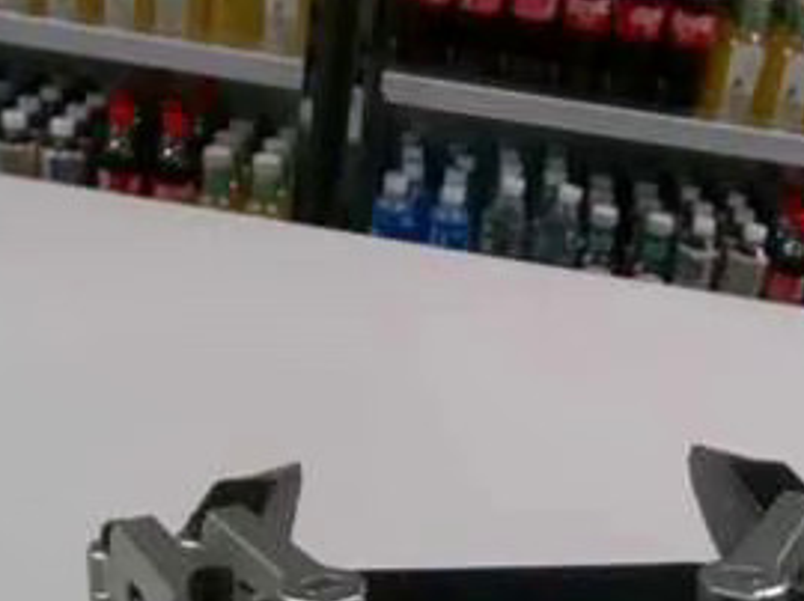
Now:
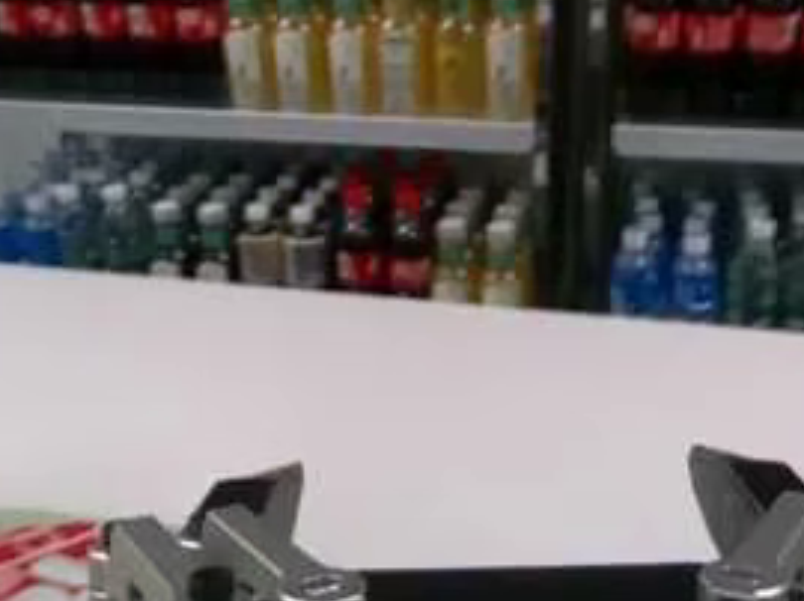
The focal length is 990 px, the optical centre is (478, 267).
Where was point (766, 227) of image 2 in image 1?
[518, 185]
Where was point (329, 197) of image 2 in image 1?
[93, 114]
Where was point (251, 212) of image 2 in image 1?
[8, 120]
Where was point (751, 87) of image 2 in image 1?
[514, 51]
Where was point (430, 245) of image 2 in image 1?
[194, 171]
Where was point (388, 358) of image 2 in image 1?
[110, 248]
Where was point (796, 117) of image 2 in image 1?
[552, 84]
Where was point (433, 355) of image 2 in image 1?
[155, 249]
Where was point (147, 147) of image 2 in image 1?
out of view
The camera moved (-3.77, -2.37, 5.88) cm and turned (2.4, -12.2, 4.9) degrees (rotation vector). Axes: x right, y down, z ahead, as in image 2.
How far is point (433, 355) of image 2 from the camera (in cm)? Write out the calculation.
Same point in image 1: (155, 249)
Lens distortion: small
Corrected for the turn = (155, 249) rotated by (-2.4, 12.2, -4.9) degrees = (377, 308)
Shift in x = 377 - 433 = -56 px
Pixels from centre = 377 - 478 = -101 px
Depth = (focal length × move right - pixels from centre × move ahead) / shift = (990 × (-3.77) - (-101) × 5.88) / (-56) = (-3732.3 - (-593.88)) / (-56) = -3138.42 / (-56) = 56.0 cm
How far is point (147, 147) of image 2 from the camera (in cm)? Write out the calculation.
Same point in image 1: out of view, so can't triangulate
Depth ≈ 163.2 cm
